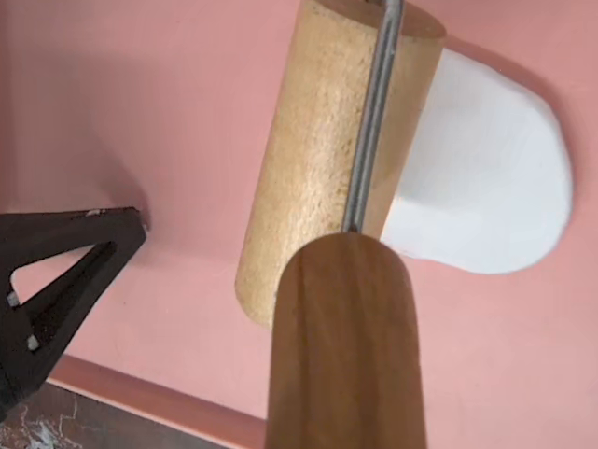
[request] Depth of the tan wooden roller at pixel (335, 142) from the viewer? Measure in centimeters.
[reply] 16.1
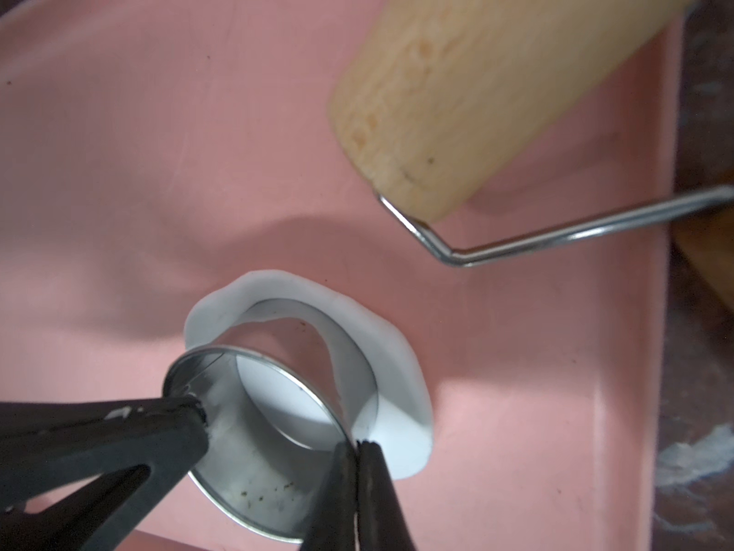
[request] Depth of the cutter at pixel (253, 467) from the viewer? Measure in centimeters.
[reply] 11.8
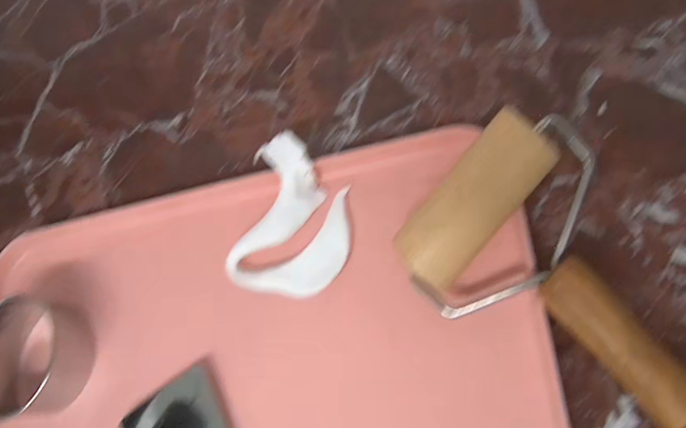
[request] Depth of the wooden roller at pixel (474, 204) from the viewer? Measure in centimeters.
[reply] 27.8
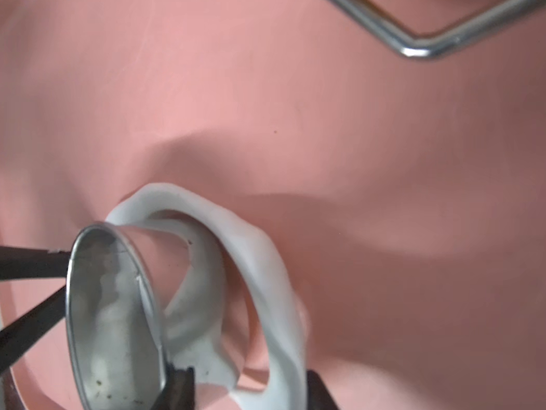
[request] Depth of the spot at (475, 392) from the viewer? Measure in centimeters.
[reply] 9.4
